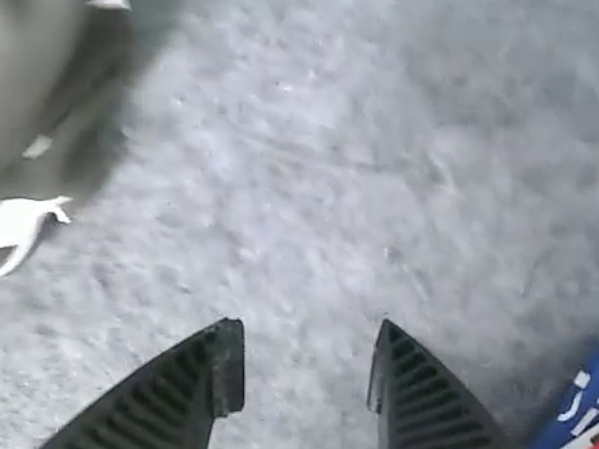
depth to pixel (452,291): 204 mm
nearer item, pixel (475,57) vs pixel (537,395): pixel (475,57)
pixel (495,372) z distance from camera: 216 mm
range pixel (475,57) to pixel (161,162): 97 mm
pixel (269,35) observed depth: 172 mm
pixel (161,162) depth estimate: 186 mm
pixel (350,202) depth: 192 mm
